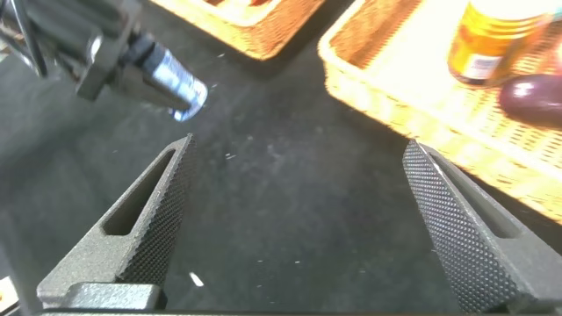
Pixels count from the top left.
**Say the depth of the surface at column 518, row 192. Round it.**
26 centimetres

**Where along the depth axis is the surface at column 82, row 121, counting from the camera? Round it.**
47 centimetres

**Is the jar nearer to the camera than the surface at column 346, row 99, or the other way round?**
the jar

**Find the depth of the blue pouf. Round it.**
blue pouf not found

